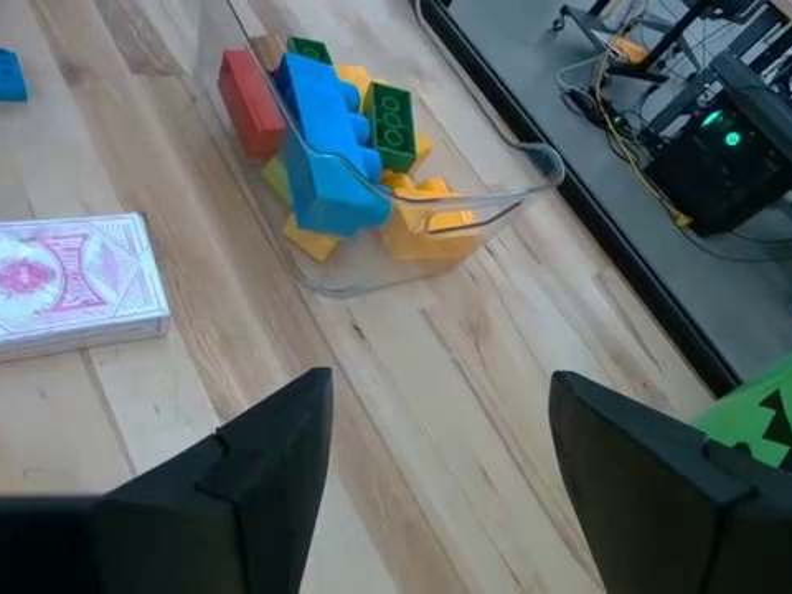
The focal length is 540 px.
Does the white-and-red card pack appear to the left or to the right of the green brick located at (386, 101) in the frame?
Left
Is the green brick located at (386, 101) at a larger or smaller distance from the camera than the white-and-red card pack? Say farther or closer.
Farther
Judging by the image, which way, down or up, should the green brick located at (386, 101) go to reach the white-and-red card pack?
Down
